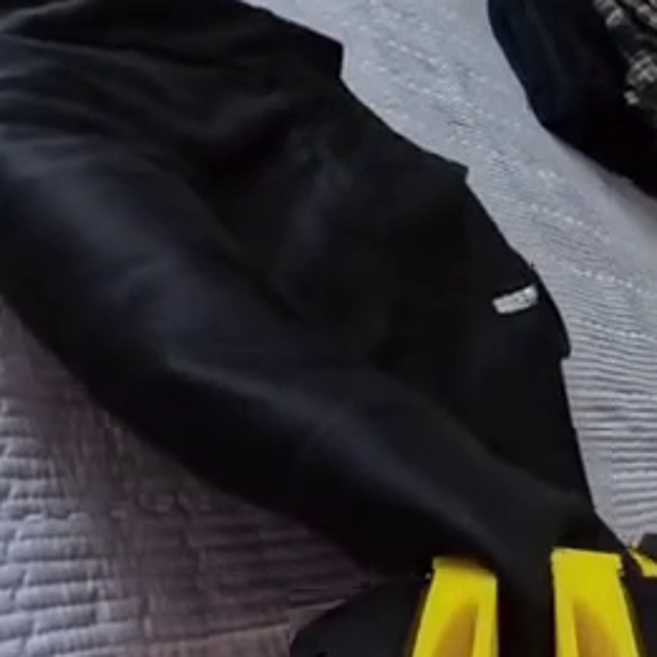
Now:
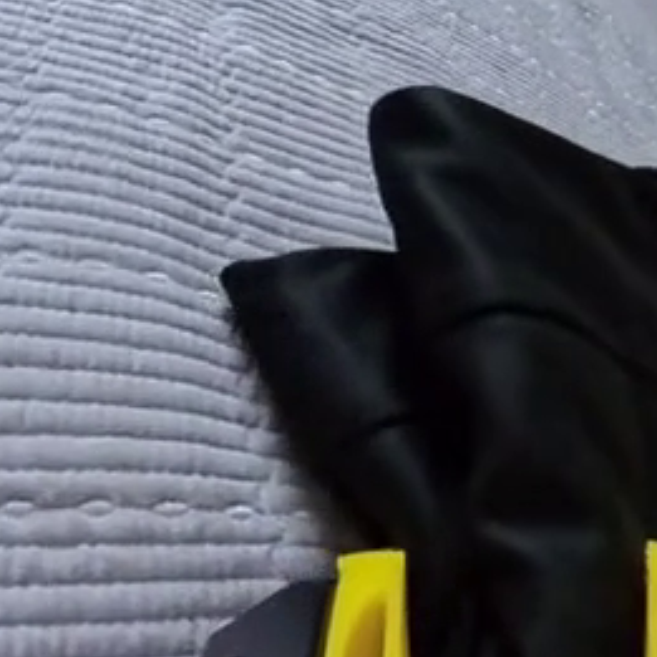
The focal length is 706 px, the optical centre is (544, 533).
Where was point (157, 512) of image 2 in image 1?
out of view
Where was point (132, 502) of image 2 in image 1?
out of view
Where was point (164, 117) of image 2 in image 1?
out of view
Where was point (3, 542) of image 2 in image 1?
out of view
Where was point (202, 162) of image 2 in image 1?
out of view
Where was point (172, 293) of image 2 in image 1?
out of view
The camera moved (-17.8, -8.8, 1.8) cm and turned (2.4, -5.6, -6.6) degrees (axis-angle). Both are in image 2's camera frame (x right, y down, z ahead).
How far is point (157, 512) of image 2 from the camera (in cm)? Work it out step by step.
In image 1: out of view, so can't triangulate
Depth by eye ~ 16.8 cm
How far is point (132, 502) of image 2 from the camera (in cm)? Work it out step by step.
In image 1: out of view, so can't triangulate
Depth by eye ~ 16.4 cm
